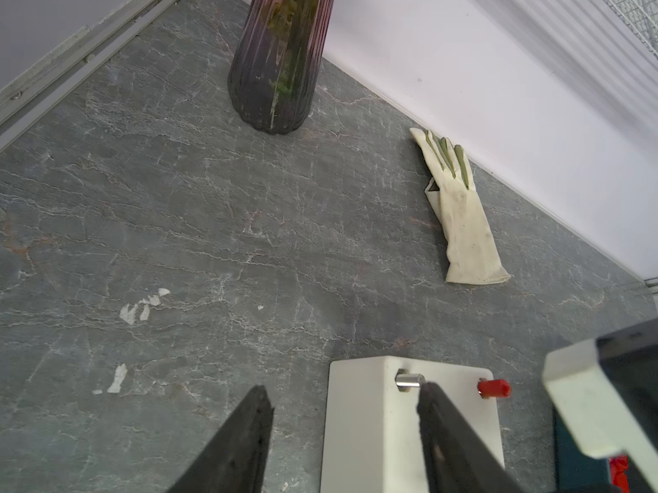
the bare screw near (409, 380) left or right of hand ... right
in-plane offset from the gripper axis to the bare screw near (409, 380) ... right: 4.9 cm, down: 8.5 cm
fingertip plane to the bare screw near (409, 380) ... 7.5 cm
